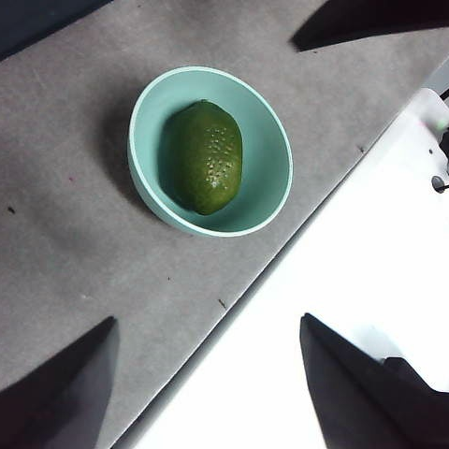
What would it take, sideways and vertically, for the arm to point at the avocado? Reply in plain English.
Lining the jaws up with the avocado requires a translation of 0.7cm left and 1.5cm up.
